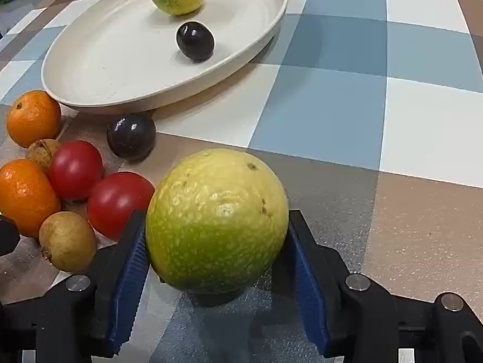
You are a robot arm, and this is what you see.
* **the yellow-green fruit at [217, 214] distance from viewpoint:** 0.093 m
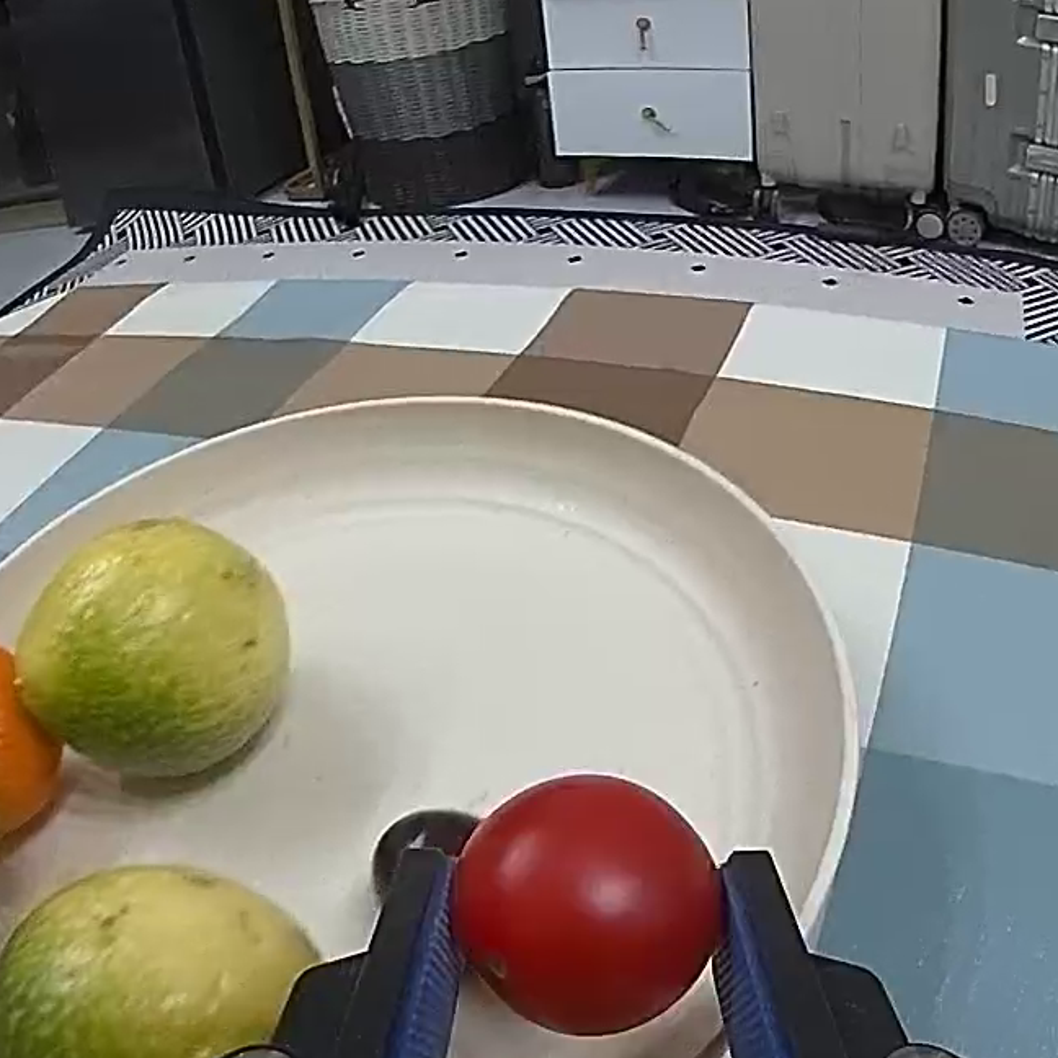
* **the white plate at [515, 591] distance from viewpoint:** 0.218 m
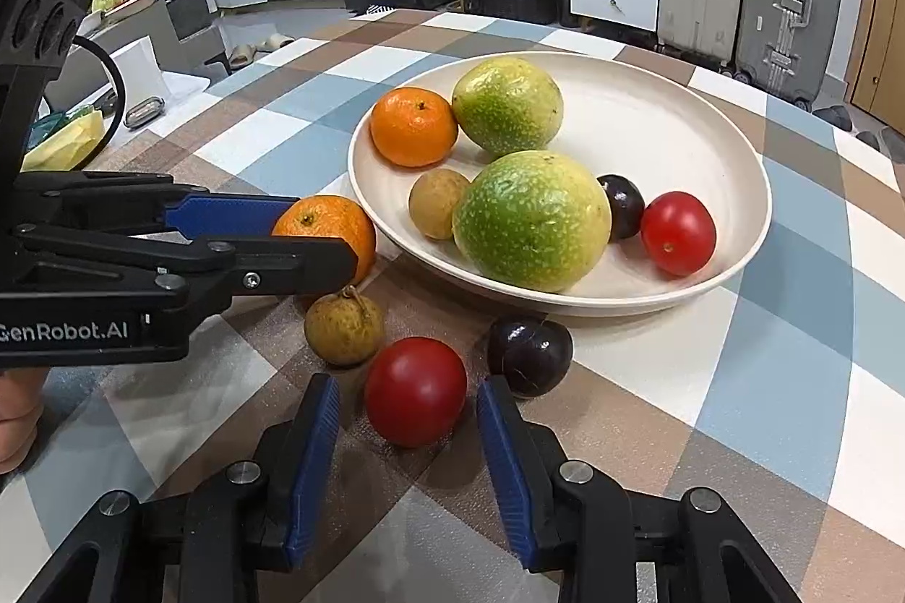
* **the cream plate distance from viewpoint:** 0.215 m
